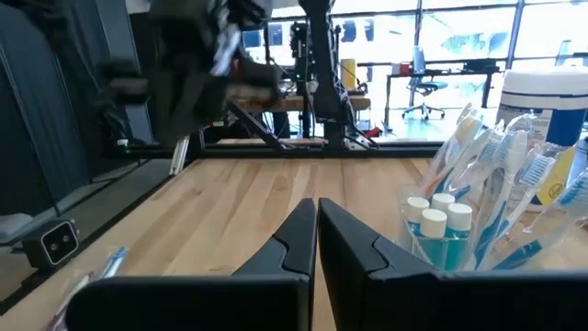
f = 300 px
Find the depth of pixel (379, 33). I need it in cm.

362 centimeters

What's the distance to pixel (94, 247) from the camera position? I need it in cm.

42 centimeters

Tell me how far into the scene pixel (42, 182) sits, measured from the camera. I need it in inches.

90 inches

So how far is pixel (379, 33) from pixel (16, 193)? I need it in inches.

151 inches

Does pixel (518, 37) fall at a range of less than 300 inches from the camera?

Yes

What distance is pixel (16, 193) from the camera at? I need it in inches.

83 inches

